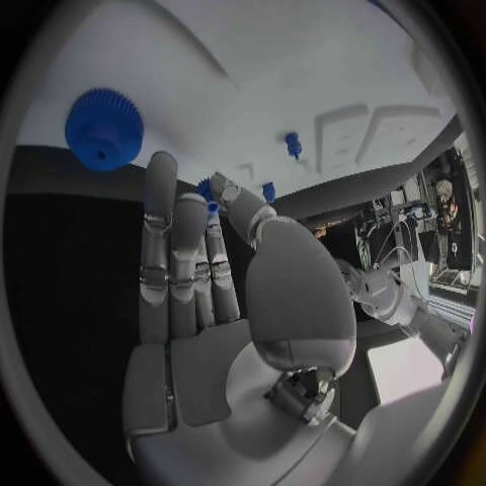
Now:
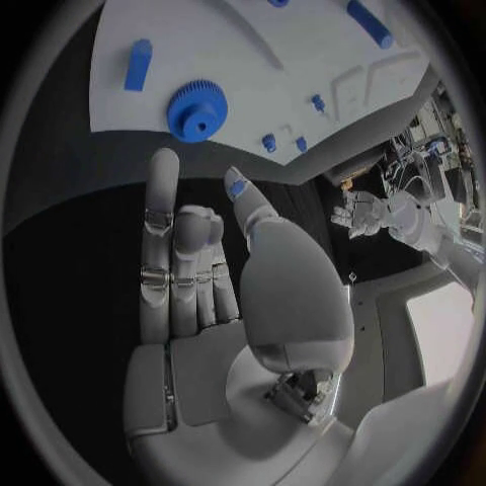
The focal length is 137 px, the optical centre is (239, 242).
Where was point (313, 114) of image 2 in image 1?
[285, 159]
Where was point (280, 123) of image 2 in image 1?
[240, 159]
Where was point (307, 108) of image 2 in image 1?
[277, 149]
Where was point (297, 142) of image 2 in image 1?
[263, 187]
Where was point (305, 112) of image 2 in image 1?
[274, 153]
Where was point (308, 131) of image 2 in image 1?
[277, 177]
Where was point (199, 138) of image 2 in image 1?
[106, 168]
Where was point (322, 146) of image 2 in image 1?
[297, 196]
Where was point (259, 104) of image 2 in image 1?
[200, 129]
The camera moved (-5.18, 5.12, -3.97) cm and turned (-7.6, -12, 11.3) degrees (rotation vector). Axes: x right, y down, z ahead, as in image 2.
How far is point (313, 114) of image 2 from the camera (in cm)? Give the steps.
Match in image 1: (285, 159)
Lens distortion: too large to triangulate
Estimated depth: about 16.4 cm
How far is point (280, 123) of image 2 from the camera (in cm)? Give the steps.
Match in image 1: (240, 159)
Lens distortion: too large to triangulate
Estimated depth: about 17.2 cm
